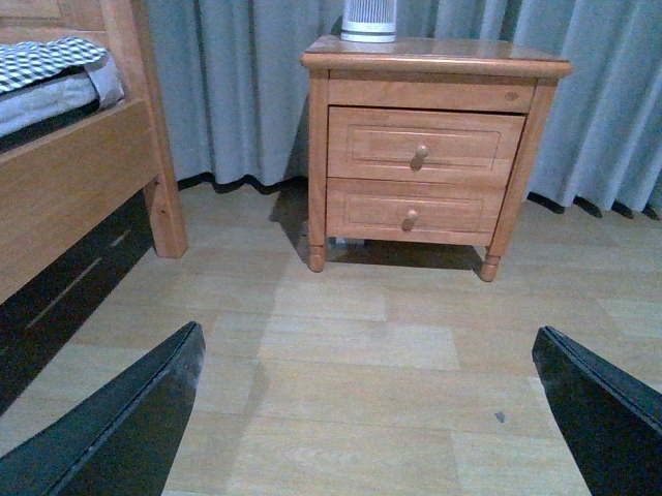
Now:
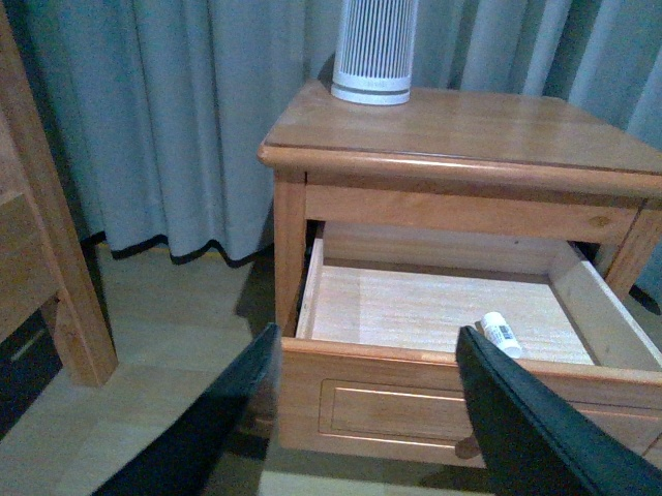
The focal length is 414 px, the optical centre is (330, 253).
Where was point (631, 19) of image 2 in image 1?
out of view
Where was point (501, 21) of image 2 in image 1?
out of view
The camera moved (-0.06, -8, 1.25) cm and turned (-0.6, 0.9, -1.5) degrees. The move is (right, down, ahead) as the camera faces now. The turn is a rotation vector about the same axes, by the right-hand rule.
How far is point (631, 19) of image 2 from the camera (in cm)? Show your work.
In image 1: out of view, so can't triangulate
Depth by eye: about 67.7 cm
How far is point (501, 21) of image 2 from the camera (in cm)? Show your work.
In image 1: out of view, so can't triangulate
Depth by eye: about 70.8 cm
